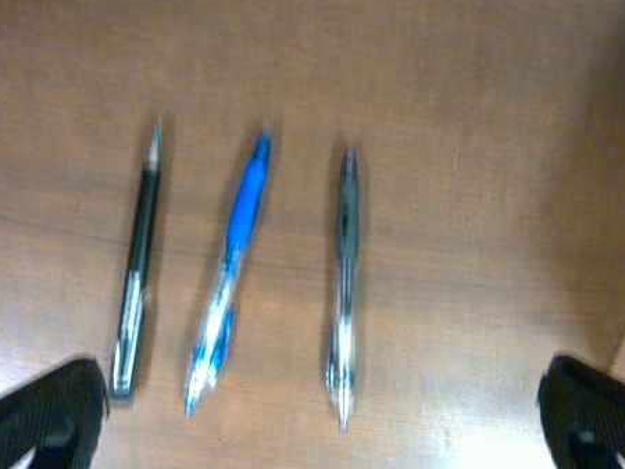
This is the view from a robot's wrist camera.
The distance from the fingertips to the blue pen near 215,328 is 140 mm.
Along the gripper's pointing direction, the grey pen near 343,346 lies ahead of the fingertips by 107 mm.
For the fingers to line up with the grey pen near 343,346, the hand should shift 7 mm right.
